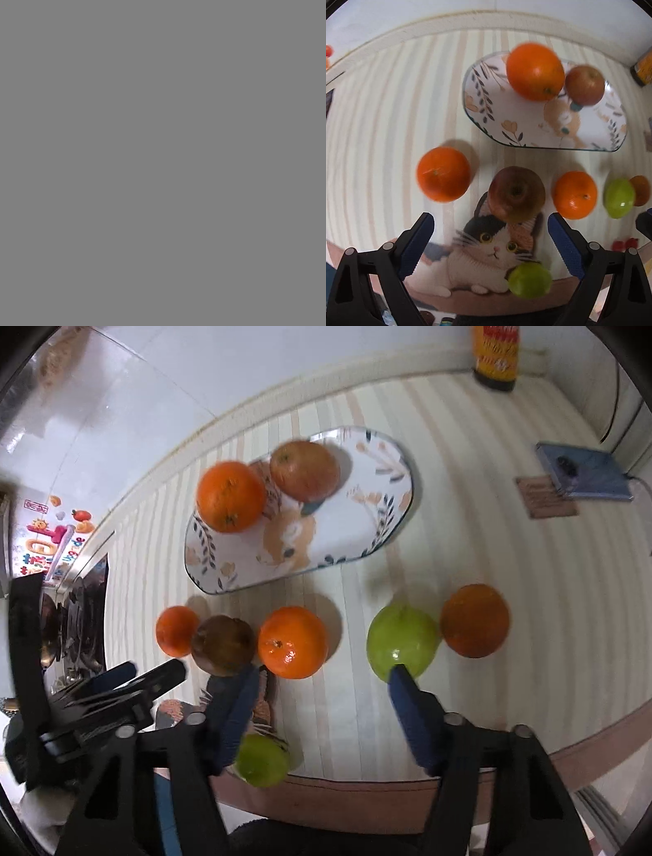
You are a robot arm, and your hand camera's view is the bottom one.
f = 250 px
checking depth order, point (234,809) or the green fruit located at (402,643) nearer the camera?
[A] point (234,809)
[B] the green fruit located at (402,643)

[B] the green fruit located at (402,643)

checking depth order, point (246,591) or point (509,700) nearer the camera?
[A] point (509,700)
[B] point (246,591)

[A] point (509,700)

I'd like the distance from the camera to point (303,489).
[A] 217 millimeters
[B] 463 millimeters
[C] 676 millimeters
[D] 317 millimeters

[A] 217 millimeters

